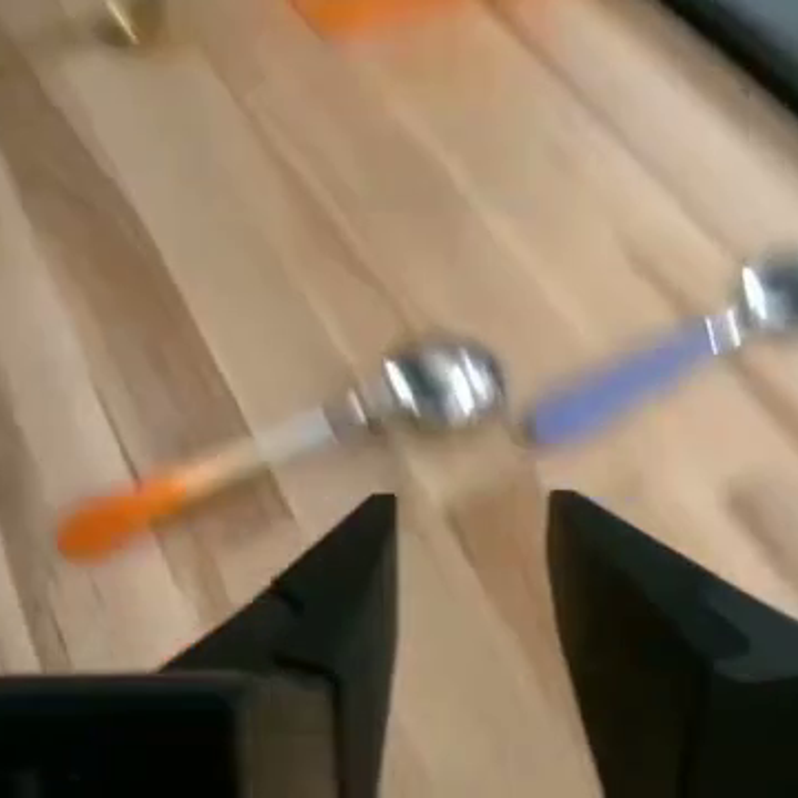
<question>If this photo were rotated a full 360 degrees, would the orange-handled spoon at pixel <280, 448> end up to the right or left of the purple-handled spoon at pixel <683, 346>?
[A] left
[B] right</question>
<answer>[A] left</answer>
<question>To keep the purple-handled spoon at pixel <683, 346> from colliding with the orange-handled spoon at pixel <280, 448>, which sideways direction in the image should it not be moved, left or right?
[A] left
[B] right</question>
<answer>[A] left</answer>
